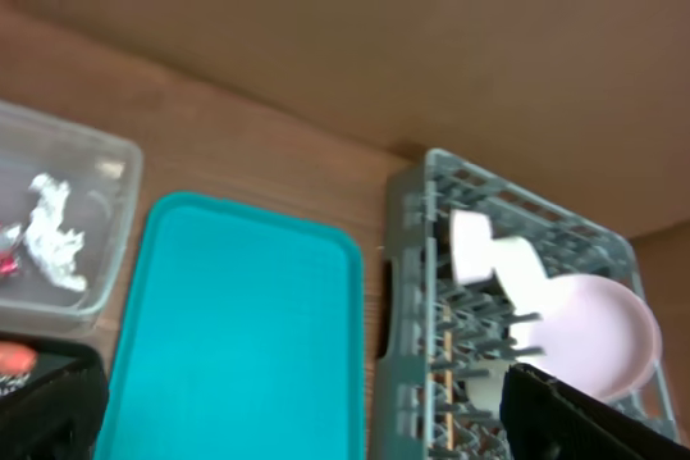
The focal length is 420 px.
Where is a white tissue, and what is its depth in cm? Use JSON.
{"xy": [53, 245], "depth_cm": 43.5}
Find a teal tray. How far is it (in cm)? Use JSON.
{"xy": [237, 377], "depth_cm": 49.1}
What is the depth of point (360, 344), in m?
0.564
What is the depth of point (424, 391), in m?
0.484
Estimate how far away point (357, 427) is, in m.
0.522
